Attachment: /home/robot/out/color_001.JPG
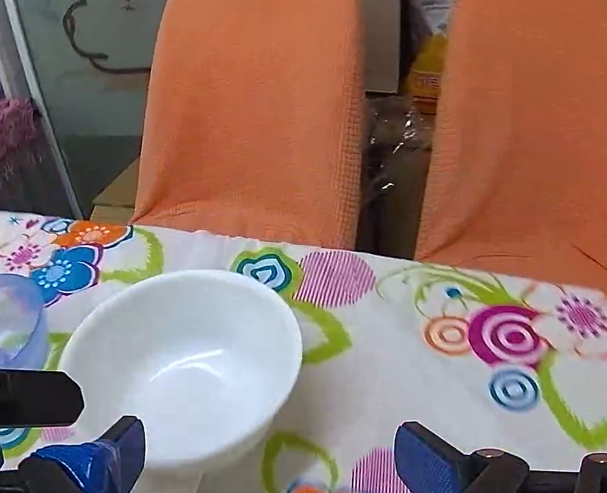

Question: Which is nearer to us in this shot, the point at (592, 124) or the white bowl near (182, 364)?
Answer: white bowl near (182, 364)

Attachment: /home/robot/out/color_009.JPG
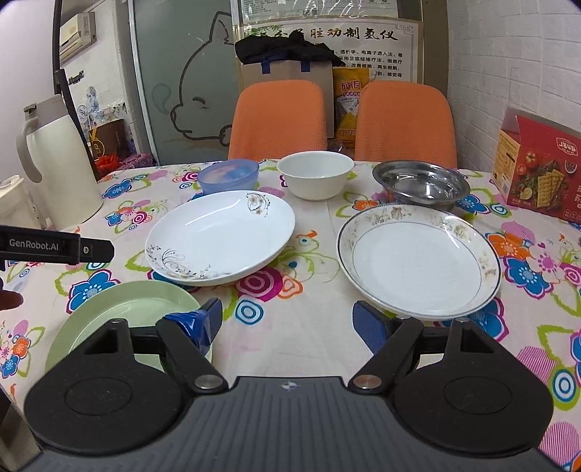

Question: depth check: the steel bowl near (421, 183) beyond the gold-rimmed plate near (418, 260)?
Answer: yes

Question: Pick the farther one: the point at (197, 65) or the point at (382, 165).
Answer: point at (197, 65)

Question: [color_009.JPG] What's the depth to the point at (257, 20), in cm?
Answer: 106.8

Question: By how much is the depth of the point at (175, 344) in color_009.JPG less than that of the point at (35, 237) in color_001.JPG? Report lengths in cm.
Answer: 32.3

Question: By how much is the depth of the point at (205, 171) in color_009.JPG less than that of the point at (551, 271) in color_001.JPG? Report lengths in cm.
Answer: 23.7

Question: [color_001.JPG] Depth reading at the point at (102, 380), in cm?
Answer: 23.9

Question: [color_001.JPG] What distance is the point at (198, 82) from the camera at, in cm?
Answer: 77.1

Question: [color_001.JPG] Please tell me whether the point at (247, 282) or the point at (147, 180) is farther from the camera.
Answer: point at (147, 180)

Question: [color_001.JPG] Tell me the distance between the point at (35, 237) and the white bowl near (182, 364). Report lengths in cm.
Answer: 21.7

